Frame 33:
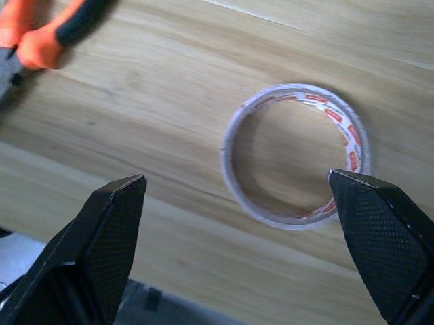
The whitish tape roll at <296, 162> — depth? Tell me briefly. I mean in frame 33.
Somewhere near 0.18 meters.
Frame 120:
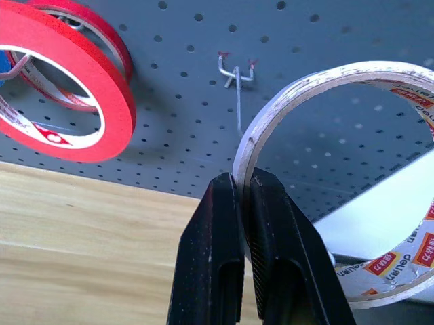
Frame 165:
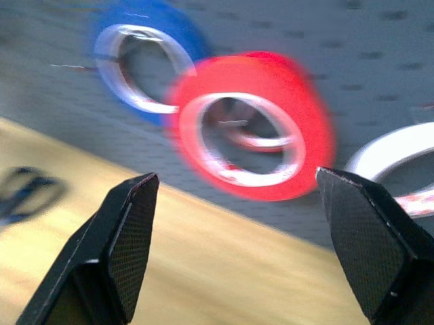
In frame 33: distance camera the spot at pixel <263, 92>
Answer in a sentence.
That's 0.18 meters.
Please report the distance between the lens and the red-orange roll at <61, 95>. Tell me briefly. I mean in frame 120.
About 0.23 meters.
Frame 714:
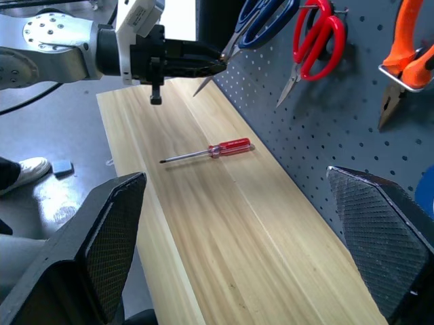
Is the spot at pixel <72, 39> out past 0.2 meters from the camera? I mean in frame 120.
no
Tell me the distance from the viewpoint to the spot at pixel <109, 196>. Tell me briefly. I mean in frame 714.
0.07 meters, roughly.
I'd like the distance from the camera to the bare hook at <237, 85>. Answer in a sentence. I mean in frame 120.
It's 0.23 meters away.
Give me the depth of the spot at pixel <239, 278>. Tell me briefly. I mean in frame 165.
0.33 meters.
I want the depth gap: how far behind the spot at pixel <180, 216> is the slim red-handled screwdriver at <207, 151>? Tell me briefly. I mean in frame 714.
About 0.10 meters.
